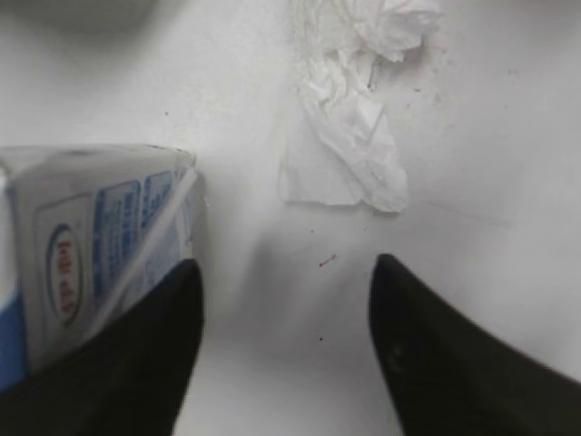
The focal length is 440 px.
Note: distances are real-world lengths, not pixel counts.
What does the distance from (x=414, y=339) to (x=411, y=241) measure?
0.090m

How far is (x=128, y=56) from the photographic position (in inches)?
6.62

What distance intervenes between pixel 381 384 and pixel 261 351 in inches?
2.00

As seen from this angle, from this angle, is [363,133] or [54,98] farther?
[54,98]

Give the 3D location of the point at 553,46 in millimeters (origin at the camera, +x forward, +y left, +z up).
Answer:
(165, -96, 57)

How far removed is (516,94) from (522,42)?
1.9cm

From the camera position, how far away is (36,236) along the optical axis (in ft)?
0.243

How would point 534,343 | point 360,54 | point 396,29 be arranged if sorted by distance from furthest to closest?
point 534,343 > point 360,54 > point 396,29

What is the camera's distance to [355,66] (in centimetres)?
15.5

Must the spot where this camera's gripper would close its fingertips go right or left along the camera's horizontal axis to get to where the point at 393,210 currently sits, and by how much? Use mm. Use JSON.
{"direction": "right", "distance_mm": 36}

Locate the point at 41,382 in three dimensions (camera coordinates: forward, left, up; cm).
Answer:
(6.8, 3.8, -2.7)

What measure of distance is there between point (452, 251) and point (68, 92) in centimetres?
16.0

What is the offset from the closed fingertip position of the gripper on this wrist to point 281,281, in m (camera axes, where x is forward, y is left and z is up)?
(0.057, 0.003, -0.007)

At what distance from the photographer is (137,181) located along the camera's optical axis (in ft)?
0.381

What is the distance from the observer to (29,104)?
6.74 inches

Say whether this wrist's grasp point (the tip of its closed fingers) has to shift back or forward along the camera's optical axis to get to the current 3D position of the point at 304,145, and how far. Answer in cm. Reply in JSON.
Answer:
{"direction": "forward", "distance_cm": 3.0}

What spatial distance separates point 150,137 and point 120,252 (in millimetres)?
79

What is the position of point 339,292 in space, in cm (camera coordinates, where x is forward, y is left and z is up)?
(17.8, -1.9, -3.7)

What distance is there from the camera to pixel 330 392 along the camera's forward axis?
0.604 feet

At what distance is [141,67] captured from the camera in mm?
169

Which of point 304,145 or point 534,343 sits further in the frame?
point 534,343

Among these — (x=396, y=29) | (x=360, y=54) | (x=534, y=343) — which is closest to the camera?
(x=396, y=29)

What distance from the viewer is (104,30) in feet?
0.548

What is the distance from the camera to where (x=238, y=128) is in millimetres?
171

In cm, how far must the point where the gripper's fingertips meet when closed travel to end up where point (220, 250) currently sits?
6.3

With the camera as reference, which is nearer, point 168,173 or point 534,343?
point 168,173

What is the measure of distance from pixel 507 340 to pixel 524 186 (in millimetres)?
62
